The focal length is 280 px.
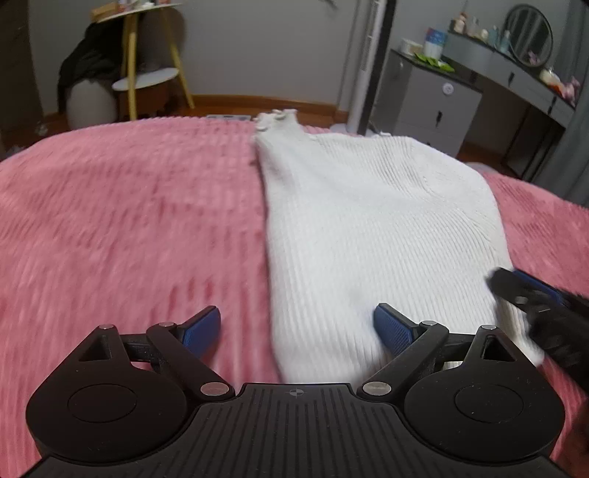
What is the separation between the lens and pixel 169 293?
0.518 ft

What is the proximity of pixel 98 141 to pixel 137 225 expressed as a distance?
17.9cm

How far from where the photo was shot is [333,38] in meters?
1.194

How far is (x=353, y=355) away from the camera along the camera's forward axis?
115 mm

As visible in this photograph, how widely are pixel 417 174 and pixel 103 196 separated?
0.274 metres

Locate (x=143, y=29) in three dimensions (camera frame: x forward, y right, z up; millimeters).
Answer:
(1060, -888, 1258)

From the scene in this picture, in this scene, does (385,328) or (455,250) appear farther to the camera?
(455,250)

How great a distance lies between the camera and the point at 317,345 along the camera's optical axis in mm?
120

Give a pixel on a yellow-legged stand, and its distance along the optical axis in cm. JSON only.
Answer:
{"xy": [154, 78], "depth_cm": 113.5}

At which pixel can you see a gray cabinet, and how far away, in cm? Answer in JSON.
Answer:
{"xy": [430, 99], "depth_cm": 99.8}

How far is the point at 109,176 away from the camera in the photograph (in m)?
0.220

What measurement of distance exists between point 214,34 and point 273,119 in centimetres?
151.4

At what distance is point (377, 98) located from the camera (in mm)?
1309

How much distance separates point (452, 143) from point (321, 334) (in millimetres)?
1393

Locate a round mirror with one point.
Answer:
(528, 35)

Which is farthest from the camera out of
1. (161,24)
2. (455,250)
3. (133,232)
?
(161,24)

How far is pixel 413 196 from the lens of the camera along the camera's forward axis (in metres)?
0.193

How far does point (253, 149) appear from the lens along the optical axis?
10.54 inches

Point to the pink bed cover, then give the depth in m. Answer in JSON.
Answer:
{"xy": [129, 228], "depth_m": 0.186}

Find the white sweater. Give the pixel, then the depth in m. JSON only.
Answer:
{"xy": [372, 228], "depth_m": 0.169}

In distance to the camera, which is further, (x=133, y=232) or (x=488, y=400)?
(x=133, y=232)

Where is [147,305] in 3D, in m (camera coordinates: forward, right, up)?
(0.150, -0.091, -0.038)
